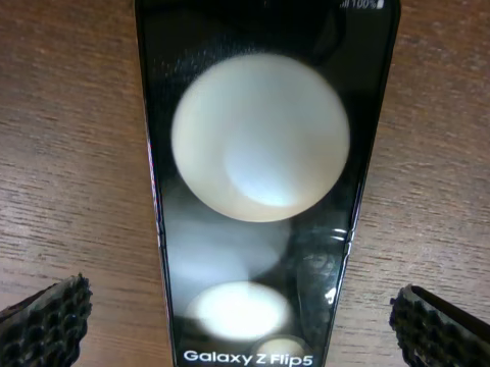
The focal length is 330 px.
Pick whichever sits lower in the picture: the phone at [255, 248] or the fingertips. The fingertips
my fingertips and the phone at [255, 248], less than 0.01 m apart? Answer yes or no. No
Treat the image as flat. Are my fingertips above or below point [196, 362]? Above
